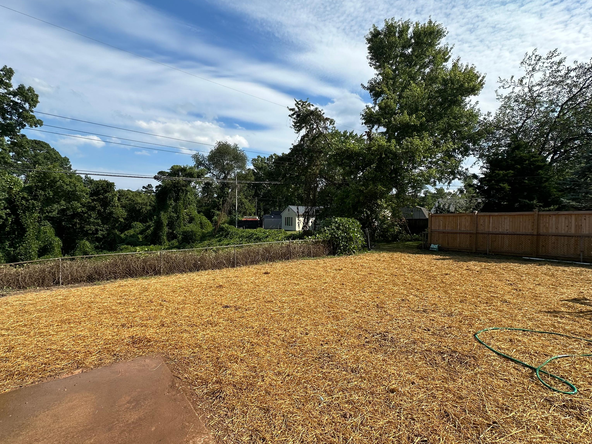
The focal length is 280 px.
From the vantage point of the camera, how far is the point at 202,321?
14.6ft

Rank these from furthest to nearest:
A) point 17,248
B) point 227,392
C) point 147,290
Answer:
point 17,248
point 147,290
point 227,392

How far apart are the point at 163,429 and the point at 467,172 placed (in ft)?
75.5

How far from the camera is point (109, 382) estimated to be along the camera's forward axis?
2719 mm

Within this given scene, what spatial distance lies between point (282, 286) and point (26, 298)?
558 centimetres

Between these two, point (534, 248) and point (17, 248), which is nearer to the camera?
point (534, 248)

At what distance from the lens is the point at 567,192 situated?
14471 mm

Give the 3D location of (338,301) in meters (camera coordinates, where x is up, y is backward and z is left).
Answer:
(-1.58, -5.56, -0.79)

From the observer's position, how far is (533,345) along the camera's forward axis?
147 inches

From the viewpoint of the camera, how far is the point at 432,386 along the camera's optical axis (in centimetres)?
276

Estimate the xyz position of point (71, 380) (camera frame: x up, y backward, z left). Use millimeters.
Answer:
(-1666, -2734, 2361)

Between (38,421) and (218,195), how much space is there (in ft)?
120

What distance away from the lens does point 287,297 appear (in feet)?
19.2

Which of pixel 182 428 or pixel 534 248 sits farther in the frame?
pixel 534 248

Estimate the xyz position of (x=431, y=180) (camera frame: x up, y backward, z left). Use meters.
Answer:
(2.38, -16.98, -7.71)

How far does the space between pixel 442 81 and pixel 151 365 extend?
2070cm

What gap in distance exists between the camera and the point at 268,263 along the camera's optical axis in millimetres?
10175

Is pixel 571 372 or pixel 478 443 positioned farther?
pixel 571 372

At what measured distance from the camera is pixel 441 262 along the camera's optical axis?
10.4 meters

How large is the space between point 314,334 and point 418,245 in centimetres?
1297

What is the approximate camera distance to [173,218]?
986 inches

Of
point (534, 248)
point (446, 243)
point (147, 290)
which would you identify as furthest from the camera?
point (446, 243)

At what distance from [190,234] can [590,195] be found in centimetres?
2577
